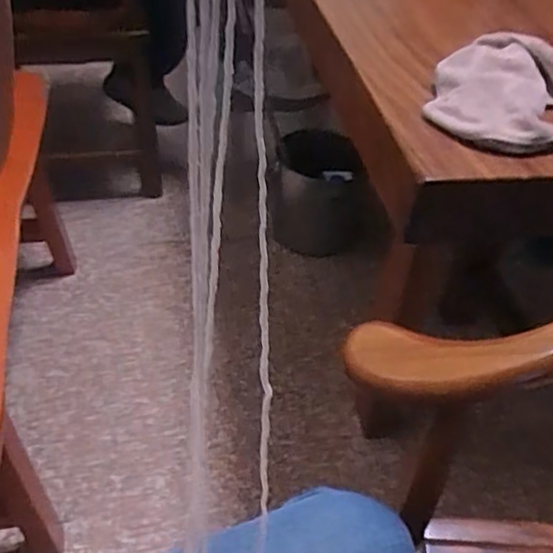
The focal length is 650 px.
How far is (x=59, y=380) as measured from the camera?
4.550 ft

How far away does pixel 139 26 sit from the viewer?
1852mm

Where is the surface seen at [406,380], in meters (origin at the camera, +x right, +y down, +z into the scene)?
(0.098, 0.079, 0.486)

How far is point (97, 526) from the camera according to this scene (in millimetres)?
1116

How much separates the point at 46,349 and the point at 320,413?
62.8 centimetres

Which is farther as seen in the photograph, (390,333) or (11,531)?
(11,531)

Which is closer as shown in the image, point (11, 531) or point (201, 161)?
point (201, 161)

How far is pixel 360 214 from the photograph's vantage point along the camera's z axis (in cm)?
166.0

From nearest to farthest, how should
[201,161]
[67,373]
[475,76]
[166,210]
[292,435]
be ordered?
[201,161]
[475,76]
[292,435]
[67,373]
[166,210]

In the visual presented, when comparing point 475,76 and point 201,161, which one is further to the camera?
point 475,76

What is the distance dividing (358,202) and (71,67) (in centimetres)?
153.8

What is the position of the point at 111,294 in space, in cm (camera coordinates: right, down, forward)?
(-40.8, 4.5, 163.9)

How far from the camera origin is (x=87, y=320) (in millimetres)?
1546

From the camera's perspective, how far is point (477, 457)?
1256 mm

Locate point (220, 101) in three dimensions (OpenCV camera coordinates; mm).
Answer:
(-11, -36, 135)

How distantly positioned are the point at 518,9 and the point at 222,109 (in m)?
0.865

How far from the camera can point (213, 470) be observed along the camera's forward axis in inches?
47.65

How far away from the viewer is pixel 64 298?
1608 mm

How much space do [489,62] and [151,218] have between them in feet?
4.767

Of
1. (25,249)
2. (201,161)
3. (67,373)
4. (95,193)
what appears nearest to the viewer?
(201,161)

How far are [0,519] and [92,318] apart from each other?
0.643 metres

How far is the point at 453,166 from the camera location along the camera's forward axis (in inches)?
20.42

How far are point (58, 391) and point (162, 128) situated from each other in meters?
1.240
